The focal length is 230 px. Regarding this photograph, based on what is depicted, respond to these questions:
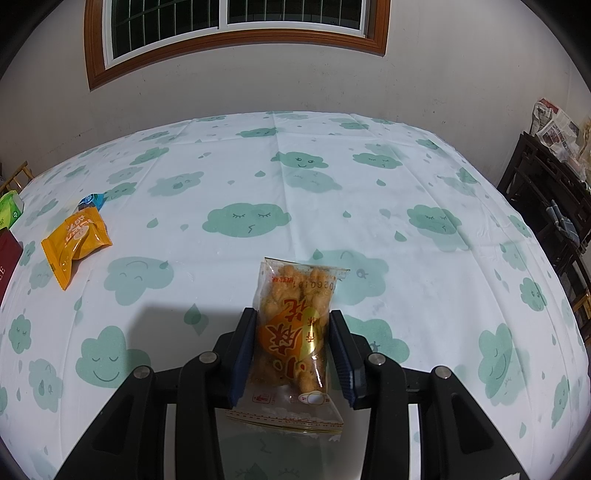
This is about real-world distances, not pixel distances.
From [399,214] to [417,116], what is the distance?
1208 mm

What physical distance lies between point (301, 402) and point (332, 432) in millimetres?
22

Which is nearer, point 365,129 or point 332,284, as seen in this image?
point 332,284

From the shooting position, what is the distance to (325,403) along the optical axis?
0.084 metres

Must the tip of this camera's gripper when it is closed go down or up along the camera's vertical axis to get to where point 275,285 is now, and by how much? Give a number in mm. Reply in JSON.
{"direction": "up", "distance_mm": 20}

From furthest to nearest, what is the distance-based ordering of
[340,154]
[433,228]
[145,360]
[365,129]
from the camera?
[365,129], [340,154], [433,228], [145,360]

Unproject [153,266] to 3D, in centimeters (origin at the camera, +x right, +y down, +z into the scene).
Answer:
(-10.5, 0.8, 15.0)

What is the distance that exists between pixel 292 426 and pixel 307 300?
2.45 inches

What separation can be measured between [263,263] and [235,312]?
0.113 ft

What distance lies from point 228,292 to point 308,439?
0.329 feet

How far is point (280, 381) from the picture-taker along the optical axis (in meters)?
0.090

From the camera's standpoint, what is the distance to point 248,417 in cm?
8.2

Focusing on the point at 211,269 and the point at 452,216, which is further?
the point at 452,216

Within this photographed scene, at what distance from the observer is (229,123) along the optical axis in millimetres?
365

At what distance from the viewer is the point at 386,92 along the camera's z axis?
2.827 ft

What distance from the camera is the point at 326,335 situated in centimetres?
10.4

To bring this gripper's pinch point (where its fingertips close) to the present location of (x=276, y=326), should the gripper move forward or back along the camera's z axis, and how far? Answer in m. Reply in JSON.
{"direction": "back", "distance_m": 0.025}

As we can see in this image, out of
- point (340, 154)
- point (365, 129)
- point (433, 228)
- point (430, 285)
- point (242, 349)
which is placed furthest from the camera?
point (365, 129)

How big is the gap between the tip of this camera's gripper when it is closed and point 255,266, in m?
0.046

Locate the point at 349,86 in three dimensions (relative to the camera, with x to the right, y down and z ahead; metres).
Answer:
(0.283, -0.816, 0.853)

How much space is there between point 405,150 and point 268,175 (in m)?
0.246

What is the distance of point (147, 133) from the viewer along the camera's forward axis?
375mm

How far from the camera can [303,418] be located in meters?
0.080

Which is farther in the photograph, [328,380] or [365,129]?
[365,129]

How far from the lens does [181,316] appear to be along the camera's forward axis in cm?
12.7

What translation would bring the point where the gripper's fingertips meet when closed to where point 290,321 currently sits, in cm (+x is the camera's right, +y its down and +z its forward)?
(-0.1, -0.5, -2.5)

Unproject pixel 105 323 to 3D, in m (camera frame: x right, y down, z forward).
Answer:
(-0.132, 0.049, 0.116)
